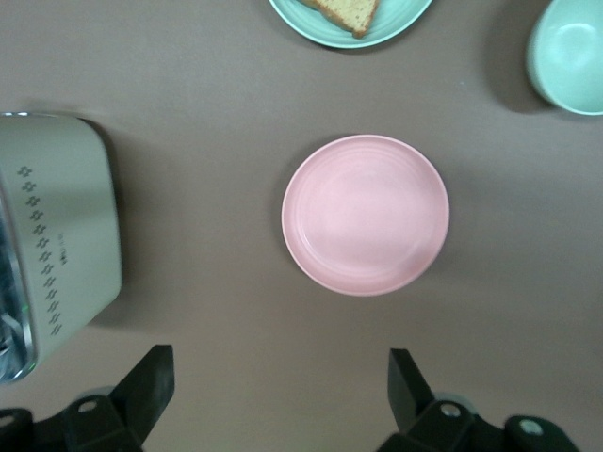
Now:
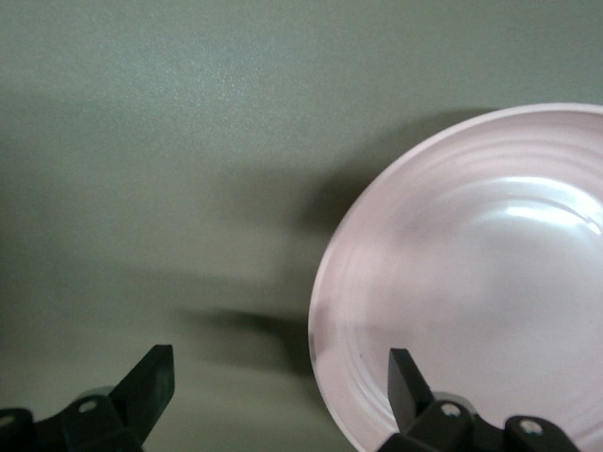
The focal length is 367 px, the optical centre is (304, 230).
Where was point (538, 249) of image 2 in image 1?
[373, 188]
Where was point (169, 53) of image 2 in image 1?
[224, 115]
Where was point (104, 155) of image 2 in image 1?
[199, 155]
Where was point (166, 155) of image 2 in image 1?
[223, 154]
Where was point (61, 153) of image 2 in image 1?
[182, 154]
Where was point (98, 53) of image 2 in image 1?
[197, 115]
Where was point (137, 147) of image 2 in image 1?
[212, 151]
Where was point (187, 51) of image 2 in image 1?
[231, 114]
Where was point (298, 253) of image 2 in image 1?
[277, 193]
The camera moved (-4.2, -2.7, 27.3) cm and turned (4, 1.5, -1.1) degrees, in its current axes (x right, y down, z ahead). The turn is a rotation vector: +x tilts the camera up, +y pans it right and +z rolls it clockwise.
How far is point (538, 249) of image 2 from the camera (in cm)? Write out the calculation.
In image 1: (373, 188)
Lens distortion: small
With the camera's turn undone = (373, 188) rotated by (-4, -1.5, 1.1) degrees = (363, 215)
Disparity in x = 363 - 538 = -175 px
Pixels from centre = 363 - 304 = 59 px
Depth = (focal length * move right - pixels from centre * move ahead) / disparity = (367 * (-4.2) - 59 * 27.3) / (-175) = (-1541.4 - 1610.7) / (-175) = -3152.1 / (-175) = 18.0 cm
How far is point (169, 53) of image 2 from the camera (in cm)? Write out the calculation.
In image 1: (224, 115)
Lens distortion: small
With the camera's turn undone = (224, 115) rotated by (-4, -1.5, 1.1) degrees = (217, 140)
Disparity in y = 140 - 53 = 87 px
Pixels from centre = 140 - 230 = -90 px
Depth = (focal length * move down - pixels from centre * move ahead) / disparity = (367 * (-2.7) - (-90) * 27.3) / 87 = (-990.9 - (-2457)) / 87 = 1466.1 / 87 = 16.9 cm
